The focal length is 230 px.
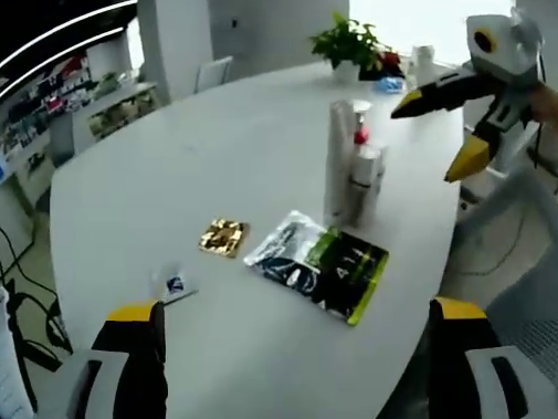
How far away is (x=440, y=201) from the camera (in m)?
0.351

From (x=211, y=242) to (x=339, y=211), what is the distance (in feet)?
0.607

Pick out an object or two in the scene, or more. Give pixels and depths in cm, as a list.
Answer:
- potted plant (350, 42): 85.6 cm
- small white sachet (175, 285): 27.4 cm
- dark green sachet (319, 264): 28.3 cm
- gold sachet (223, 237): 33.3 cm

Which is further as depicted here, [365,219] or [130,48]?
[130,48]

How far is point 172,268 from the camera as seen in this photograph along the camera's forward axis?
296mm

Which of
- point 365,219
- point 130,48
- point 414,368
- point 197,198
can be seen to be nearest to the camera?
point 414,368

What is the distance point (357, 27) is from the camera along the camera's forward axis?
0.841 meters

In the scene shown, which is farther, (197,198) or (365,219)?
(197,198)

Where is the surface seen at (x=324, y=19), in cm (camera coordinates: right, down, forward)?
(46.0, -202.1, 185.4)

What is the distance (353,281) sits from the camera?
0.858ft

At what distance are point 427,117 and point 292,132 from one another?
20.26 inches

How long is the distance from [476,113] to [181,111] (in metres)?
2.411

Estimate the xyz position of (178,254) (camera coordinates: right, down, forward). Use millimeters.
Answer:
(-146, 66, 313)

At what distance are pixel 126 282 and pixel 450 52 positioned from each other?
8.698ft

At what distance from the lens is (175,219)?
14.49 inches

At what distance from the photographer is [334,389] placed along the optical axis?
6.83 inches

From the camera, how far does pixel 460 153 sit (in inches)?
5.74

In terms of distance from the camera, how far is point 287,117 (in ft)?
2.171
